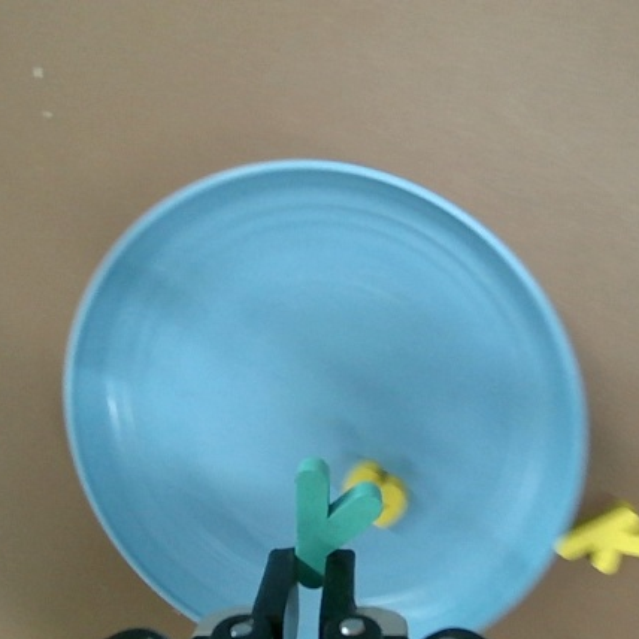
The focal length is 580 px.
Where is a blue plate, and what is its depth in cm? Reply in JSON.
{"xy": [300, 309], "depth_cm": 22.8}
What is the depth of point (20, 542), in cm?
28.8
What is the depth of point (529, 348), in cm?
20.5
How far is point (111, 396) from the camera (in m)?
0.24
